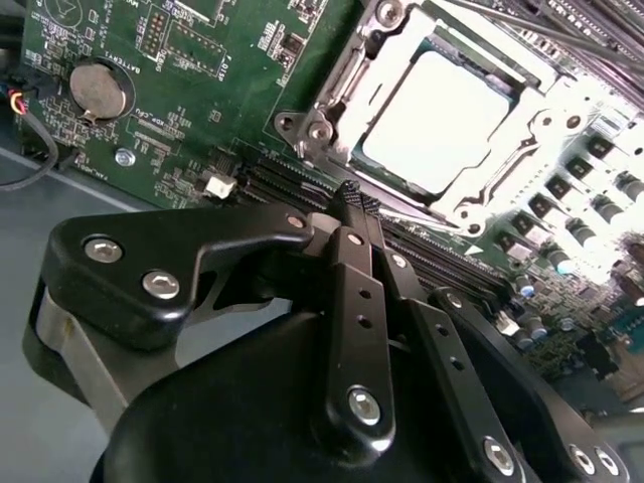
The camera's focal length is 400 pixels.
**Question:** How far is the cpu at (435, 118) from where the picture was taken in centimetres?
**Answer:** Approximately 14.3 centimeters.

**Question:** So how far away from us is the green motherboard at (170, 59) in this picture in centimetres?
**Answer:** Approximately 14.4 centimeters.

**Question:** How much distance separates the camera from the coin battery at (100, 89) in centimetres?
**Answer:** Approximately 14.4 centimeters.

